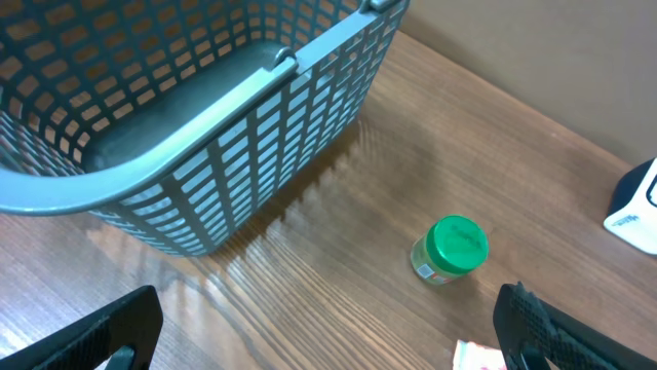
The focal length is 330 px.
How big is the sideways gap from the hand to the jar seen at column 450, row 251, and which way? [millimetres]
136 mm right.
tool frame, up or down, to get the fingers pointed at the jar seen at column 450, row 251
Down.
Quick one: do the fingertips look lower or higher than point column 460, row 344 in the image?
Higher.
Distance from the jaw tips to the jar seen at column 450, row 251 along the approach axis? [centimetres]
Roughly 23.3 cm.
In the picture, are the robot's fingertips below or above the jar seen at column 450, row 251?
Below.
